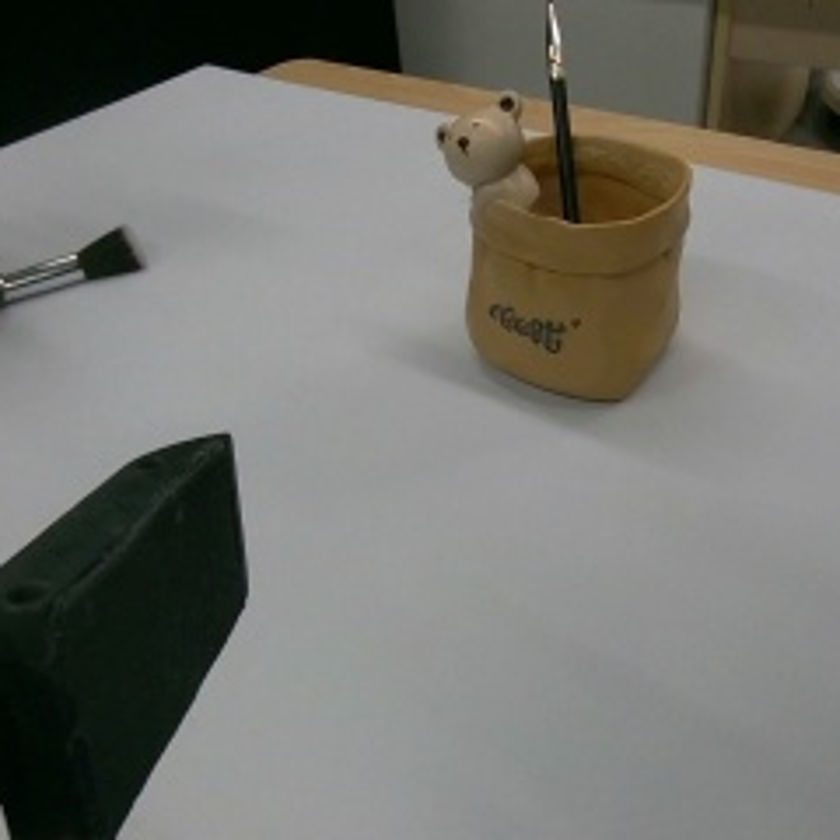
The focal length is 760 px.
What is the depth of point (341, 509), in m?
0.263
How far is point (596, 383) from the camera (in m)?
0.283
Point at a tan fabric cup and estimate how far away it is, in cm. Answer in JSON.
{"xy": [575, 285], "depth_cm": 25.7}
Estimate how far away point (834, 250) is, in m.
0.360
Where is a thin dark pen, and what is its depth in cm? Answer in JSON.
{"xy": [565, 134], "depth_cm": 28.7}
